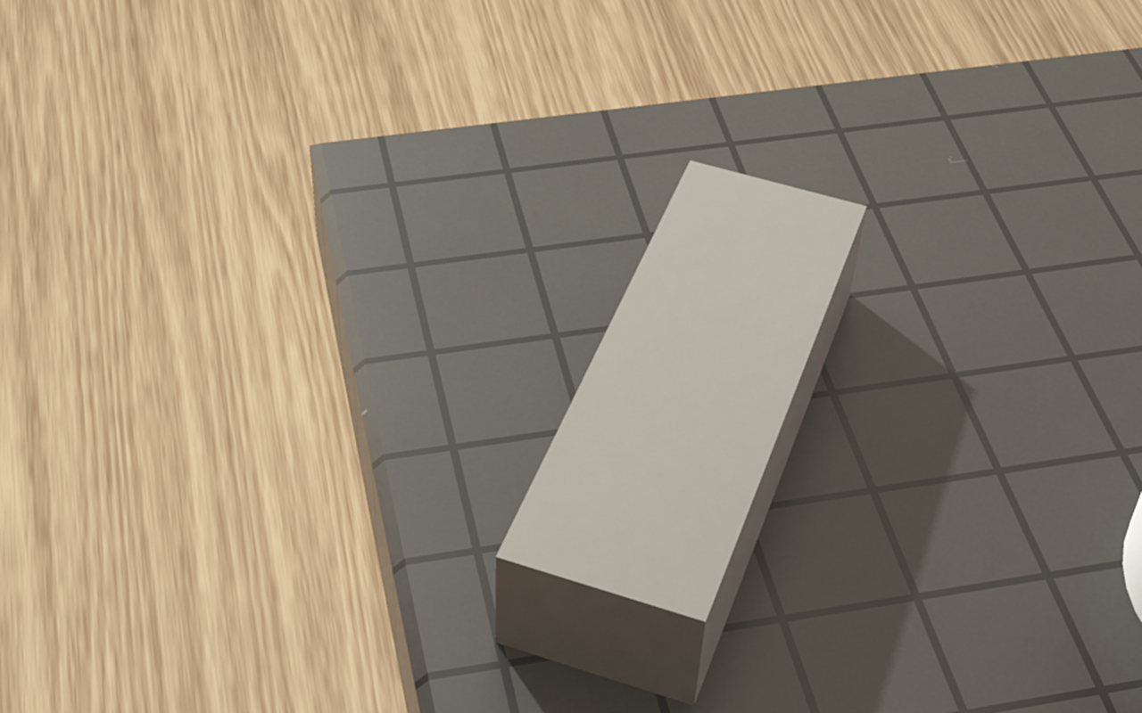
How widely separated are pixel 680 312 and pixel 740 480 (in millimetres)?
34

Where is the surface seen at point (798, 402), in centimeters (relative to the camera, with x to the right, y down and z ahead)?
(3.5, 0.7, 31.1)

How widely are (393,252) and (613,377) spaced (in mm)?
63

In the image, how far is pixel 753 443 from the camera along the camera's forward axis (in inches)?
11.55

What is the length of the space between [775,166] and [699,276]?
5.7 centimetres

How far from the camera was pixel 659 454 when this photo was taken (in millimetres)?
291

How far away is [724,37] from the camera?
1832mm

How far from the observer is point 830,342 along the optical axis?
334 mm

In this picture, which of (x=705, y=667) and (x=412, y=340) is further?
(x=412, y=340)

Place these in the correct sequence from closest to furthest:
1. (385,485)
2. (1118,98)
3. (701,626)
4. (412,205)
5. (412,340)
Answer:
(701,626)
(385,485)
(412,340)
(412,205)
(1118,98)

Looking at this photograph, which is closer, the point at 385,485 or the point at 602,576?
the point at 602,576

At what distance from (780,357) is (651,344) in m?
0.020

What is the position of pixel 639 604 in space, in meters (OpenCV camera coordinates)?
(0.009, 0.034, 0.274)

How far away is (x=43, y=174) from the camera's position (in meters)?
1.677

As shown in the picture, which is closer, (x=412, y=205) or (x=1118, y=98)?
(x=412, y=205)

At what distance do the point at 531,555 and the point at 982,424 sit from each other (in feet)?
0.287

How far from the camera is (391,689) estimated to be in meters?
1.340

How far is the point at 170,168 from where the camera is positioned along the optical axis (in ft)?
5.535

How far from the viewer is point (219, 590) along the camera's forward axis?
1.391m

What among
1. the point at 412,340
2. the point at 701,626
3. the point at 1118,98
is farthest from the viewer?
the point at 1118,98

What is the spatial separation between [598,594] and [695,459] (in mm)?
28

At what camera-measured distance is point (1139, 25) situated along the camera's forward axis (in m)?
1.865

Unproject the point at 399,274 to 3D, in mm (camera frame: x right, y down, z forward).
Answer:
(-29, -14, 344)
